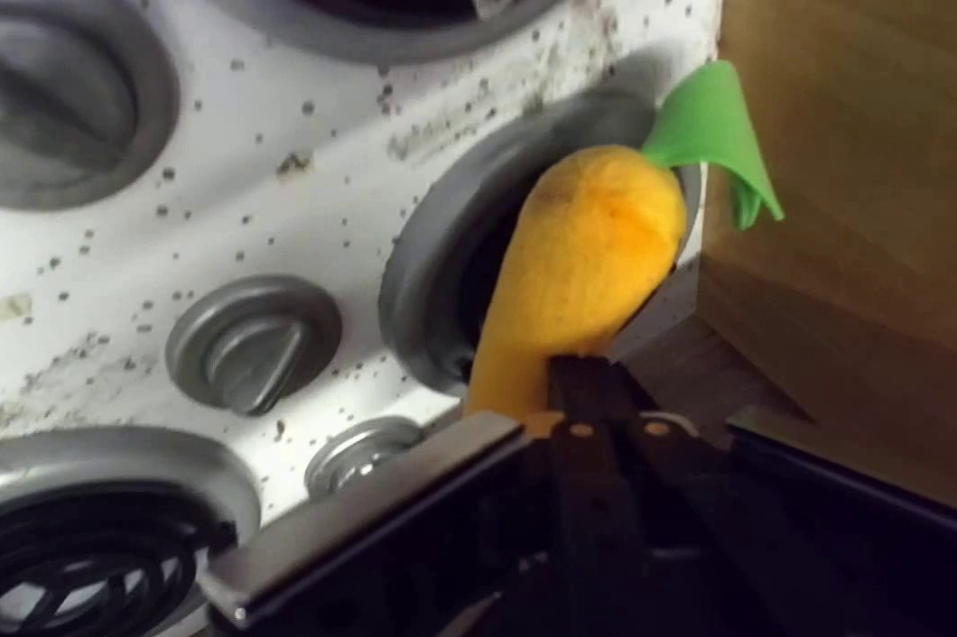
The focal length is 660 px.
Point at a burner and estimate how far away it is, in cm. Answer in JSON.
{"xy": [456, 253], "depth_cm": 21.1}
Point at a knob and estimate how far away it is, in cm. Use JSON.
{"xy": [257, 348], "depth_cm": 19.4}
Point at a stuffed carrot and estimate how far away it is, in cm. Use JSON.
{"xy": [578, 262], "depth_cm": 16.0}
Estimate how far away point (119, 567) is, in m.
0.223
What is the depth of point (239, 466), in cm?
24.1
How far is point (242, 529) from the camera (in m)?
0.257
